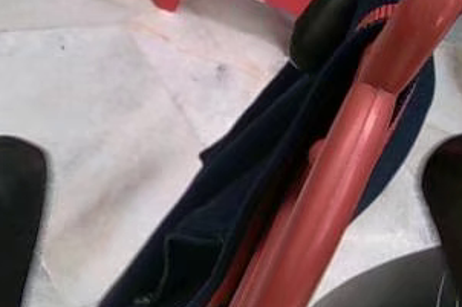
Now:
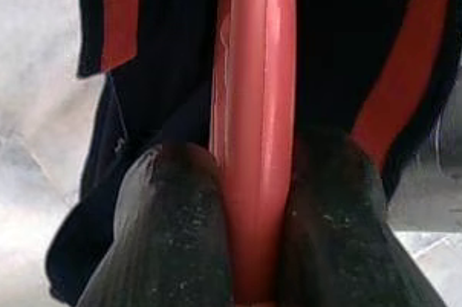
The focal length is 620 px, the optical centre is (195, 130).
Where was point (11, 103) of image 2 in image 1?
hidden
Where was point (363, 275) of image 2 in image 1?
on the gripper
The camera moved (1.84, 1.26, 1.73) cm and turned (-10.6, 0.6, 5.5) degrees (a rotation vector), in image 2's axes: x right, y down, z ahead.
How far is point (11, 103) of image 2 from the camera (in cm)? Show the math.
Same point in image 1: hidden, so can't triangulate
Depth ~ 89.9 cm
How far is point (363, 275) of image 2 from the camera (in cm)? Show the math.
Same point in image 1: it moves with the camera, so can't triangulate
Depth ~ 6.1 cm
